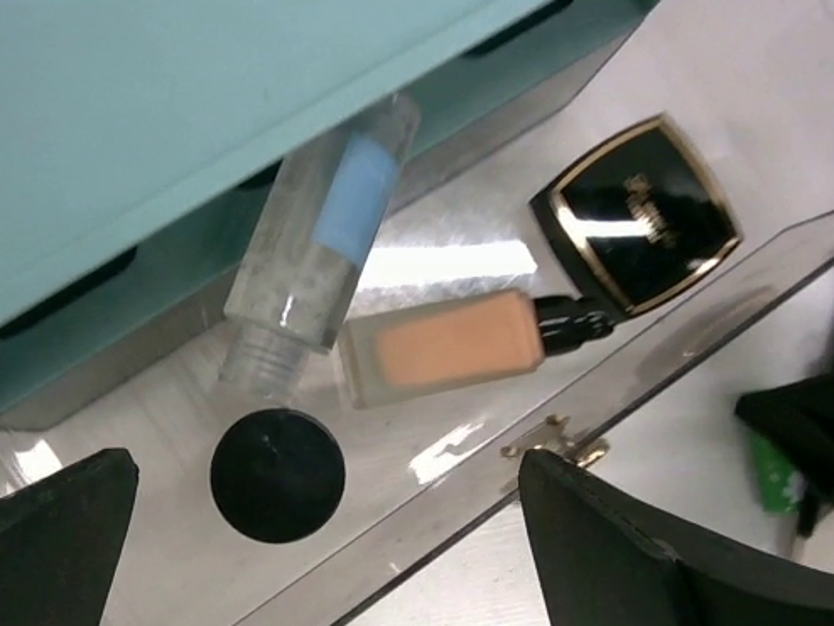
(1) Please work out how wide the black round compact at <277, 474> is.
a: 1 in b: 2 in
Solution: b
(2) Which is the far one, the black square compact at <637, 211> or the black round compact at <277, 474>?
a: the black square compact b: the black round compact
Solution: a
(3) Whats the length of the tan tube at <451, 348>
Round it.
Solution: 3 in
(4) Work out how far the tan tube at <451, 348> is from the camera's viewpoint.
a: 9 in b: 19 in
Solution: a
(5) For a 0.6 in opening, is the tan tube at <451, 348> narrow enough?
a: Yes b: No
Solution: b
